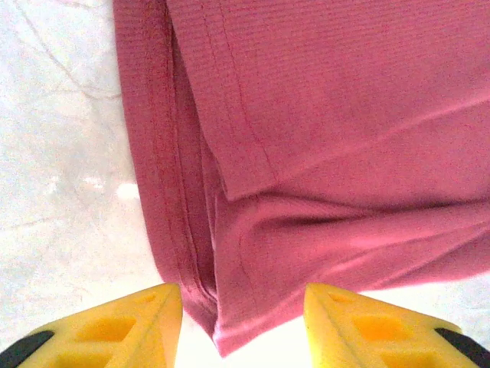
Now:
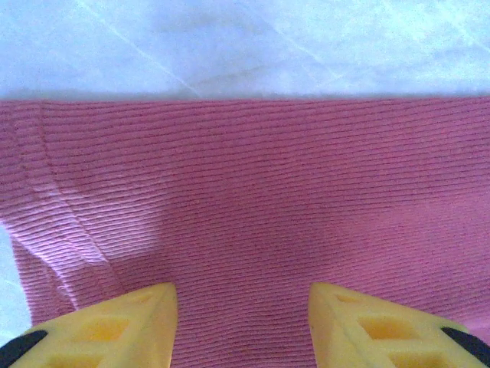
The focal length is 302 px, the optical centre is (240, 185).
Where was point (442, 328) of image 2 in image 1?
on the gripper
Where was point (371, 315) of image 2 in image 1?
on the gripper
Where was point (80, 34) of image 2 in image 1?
out of view
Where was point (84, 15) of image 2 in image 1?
out of view
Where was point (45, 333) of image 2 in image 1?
on the gripper
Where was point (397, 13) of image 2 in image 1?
out of view
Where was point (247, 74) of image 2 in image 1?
out of view
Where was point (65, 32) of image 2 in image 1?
out of view
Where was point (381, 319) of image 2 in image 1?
on the gripper
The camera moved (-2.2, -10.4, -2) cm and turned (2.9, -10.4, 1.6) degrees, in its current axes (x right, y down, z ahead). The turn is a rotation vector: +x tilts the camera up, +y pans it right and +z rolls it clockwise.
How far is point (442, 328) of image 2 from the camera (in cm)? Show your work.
Match in image 1: it moves with the camera, so can't triangulate
Estimated depth: about 6.3 cm
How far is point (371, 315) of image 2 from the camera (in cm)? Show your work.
Match in image 1: it moves with the camera, so can't triangulate
Estimated depth: about 7.0 cm
